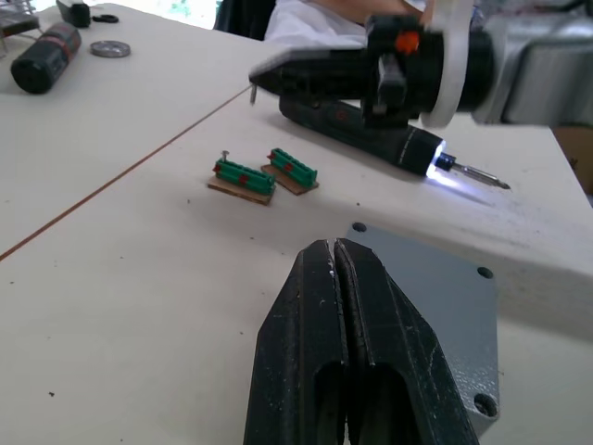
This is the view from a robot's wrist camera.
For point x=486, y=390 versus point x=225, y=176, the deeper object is point x=225, y=176.
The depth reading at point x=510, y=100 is 8.2 in.
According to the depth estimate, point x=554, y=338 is 8.7 in from the camera.
